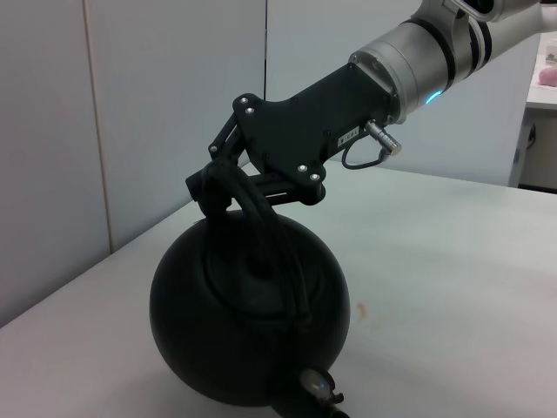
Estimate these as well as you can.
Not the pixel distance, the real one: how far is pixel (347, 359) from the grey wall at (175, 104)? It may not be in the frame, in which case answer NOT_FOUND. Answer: 0.38 m.
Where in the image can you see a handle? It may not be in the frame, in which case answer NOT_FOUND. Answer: (274, 239)
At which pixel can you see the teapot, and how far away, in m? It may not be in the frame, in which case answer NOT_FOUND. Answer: (248, 330), 0.30 m
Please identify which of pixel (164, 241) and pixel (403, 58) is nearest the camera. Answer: Pixel (403, 58).
